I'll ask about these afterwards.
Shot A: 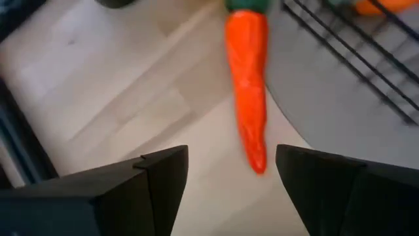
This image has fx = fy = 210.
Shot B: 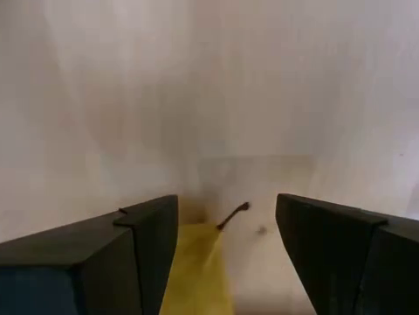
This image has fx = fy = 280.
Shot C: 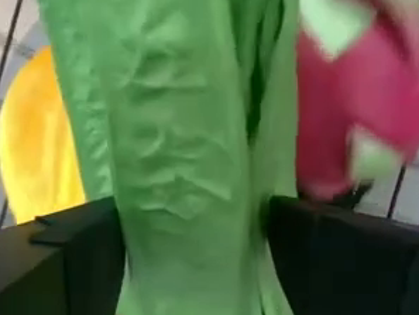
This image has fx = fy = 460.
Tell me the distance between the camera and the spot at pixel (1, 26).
0.279 meters.
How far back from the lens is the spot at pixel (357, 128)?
0.187 meters.
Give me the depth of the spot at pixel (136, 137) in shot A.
0.223 meters.
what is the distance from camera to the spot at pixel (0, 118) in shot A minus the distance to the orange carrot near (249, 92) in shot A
0.050 meters.
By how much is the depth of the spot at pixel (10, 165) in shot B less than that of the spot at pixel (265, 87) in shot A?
0.078 meters.
